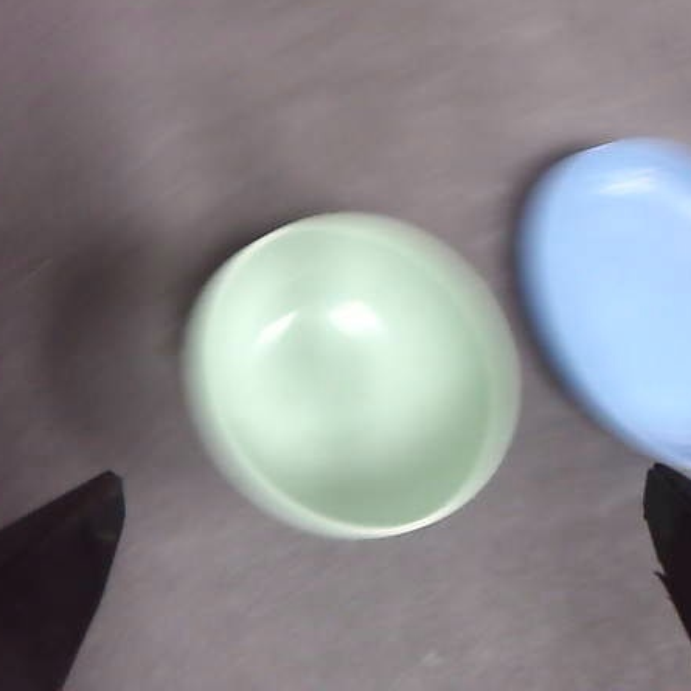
Operator: In a straight line, how far is the bowl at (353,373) from the fingertips, in centimetres?
Robot: 22.4
Operator: how far left-right is the plate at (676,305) relative to the hand
I need it in centimetres. Positive means right.
Robot: 17.0
Operator: If we only count the gripper's forward direction, how far is the plate from the fingertips, in centimetres?
Robot: 29.0
